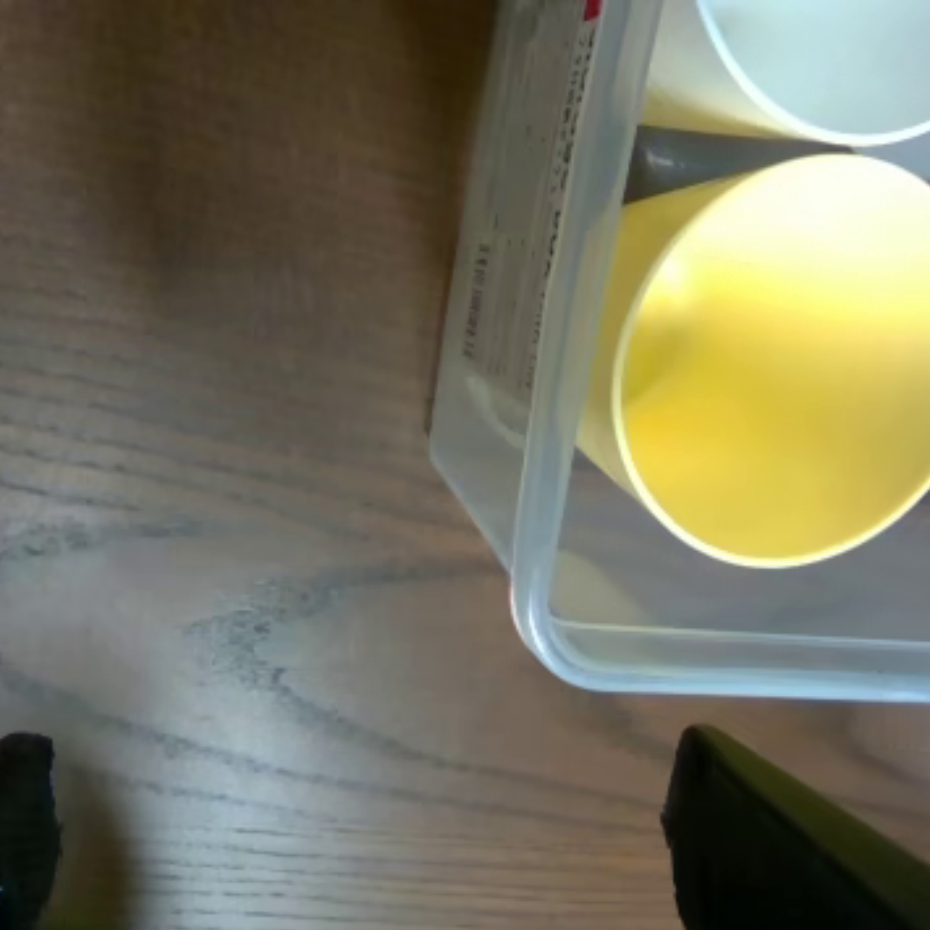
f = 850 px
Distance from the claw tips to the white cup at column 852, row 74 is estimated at 144 millimetres.
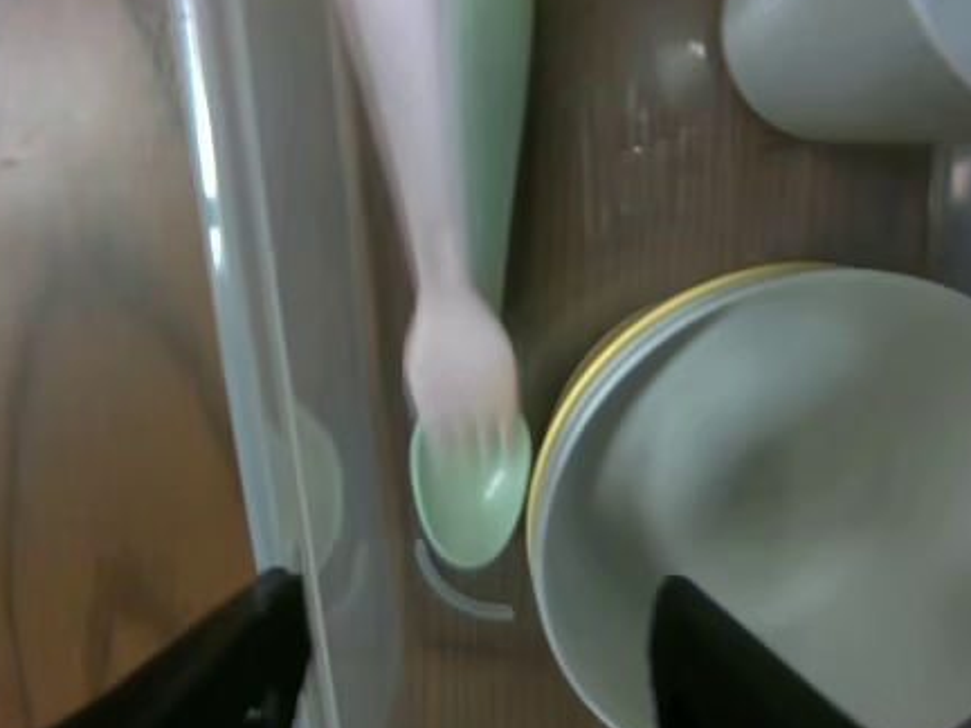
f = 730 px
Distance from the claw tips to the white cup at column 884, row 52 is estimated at 113 millimetres.
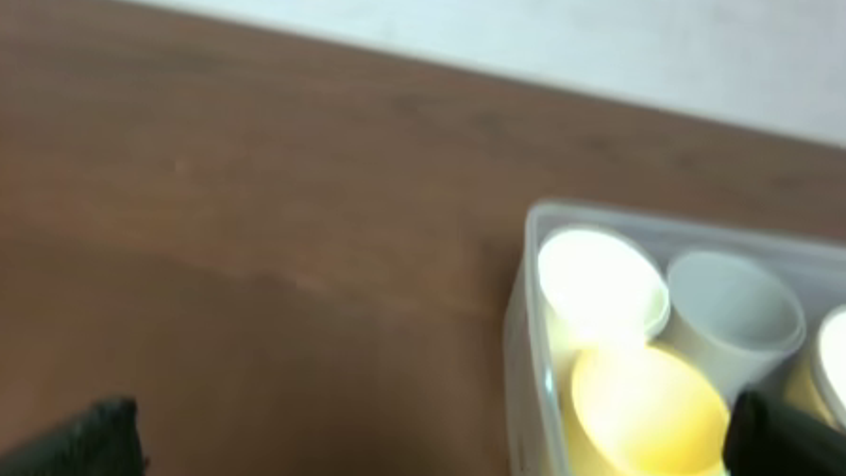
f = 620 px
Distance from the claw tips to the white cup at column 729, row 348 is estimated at 280 millimetres.
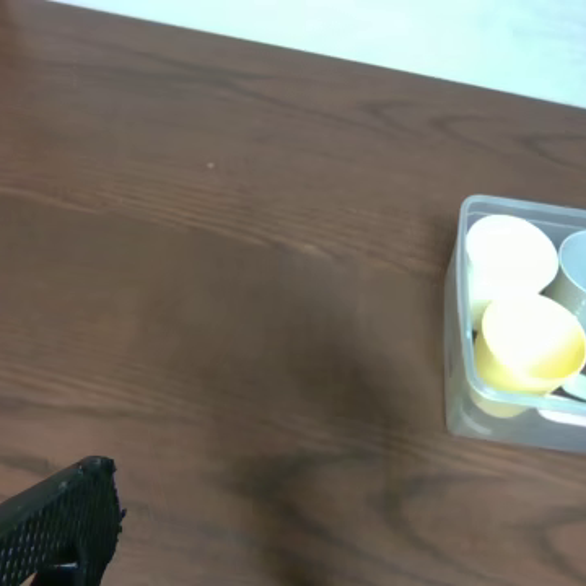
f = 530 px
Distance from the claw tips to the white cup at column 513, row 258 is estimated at 356 millimetres.
